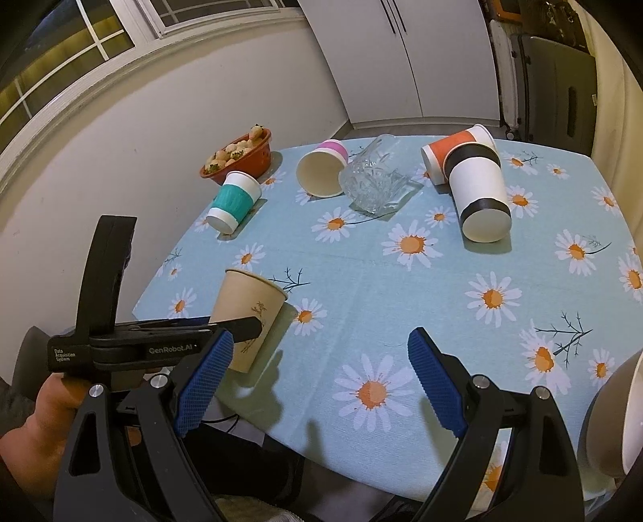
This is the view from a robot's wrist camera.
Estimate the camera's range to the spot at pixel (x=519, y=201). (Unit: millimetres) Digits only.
222
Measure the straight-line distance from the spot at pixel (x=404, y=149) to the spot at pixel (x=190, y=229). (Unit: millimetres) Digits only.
451
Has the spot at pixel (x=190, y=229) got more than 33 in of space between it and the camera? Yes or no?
no
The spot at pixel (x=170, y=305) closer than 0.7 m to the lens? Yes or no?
yes
